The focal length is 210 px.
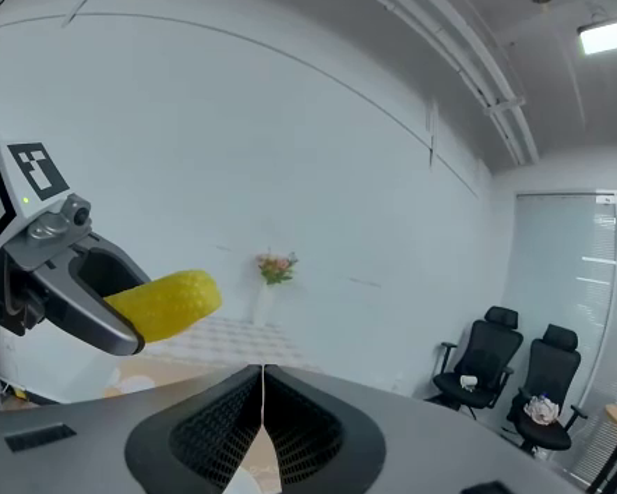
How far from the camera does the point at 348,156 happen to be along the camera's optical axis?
110.5 centimetres

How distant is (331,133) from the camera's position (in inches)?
41.43

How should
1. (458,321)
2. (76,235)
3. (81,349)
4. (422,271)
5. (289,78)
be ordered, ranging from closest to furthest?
(76,235)
(81,349)
(289,78)
(422,271)
(458,321)

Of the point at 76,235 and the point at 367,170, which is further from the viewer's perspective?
the point at 367,170

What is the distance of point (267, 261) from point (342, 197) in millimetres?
534

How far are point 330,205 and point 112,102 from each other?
44.91 inches

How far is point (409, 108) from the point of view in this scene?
1.343 m

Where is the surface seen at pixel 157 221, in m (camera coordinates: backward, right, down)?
(-0.717, -0.608, -0.114)

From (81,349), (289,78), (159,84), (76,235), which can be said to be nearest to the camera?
(76,235)

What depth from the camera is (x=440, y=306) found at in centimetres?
162.9

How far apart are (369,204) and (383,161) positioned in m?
0.296

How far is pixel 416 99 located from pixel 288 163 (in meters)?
1.256

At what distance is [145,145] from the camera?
26.40 inches

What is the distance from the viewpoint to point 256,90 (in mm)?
862

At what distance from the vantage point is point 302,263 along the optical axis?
40.19 inches

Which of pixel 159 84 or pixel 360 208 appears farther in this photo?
pixel 360 208

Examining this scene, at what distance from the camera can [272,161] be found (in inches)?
36.33

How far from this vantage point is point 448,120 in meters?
1.597

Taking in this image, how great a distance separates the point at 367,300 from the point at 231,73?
55.57 inches

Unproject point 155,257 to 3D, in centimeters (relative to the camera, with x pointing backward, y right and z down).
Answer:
(-72.1, -62.2, 3.8)

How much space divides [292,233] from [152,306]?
0.869 m

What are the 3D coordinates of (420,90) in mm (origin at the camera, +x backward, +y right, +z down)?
(-1419, 931, -1237)

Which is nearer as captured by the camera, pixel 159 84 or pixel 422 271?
pixel 159 84
